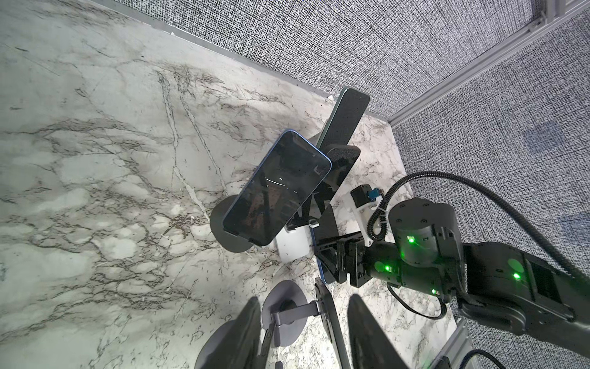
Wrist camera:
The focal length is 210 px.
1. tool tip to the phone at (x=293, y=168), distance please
Around 164 millimeters to the phone at (x=293, y=168).
